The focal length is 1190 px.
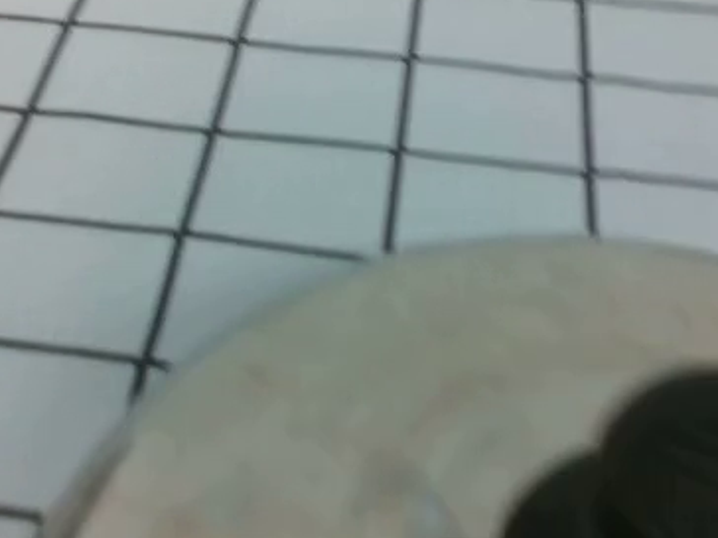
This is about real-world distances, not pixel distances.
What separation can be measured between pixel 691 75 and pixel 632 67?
0.019m

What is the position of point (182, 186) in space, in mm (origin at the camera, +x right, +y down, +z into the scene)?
(-49, -23, 330)

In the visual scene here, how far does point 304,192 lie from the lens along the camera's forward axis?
0.332 m

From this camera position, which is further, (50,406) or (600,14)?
(600,14)

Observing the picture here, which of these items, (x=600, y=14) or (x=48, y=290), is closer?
(x=48, y=290)

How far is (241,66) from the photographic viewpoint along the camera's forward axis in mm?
376

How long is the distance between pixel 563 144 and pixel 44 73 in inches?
6.22

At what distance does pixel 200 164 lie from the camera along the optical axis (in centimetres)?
33.8

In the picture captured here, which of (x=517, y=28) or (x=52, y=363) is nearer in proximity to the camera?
(x=52, y=363)

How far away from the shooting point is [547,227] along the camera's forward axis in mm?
329

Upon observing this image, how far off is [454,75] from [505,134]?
1.32 inches

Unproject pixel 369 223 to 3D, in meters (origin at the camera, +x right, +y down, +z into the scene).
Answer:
(0.003, -0.012, 0.324)

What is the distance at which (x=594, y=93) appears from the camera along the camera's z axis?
38.0 cm

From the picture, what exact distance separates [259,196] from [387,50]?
0.285 ft

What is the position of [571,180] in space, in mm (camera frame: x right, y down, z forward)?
(61, -25, 346)

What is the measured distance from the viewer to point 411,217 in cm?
32.8

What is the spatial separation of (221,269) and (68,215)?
4.6cm

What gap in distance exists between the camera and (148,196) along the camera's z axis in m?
0.325

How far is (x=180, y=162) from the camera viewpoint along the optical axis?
337mm

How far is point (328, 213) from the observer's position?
326 millimetres

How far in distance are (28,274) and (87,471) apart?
72 millimetres
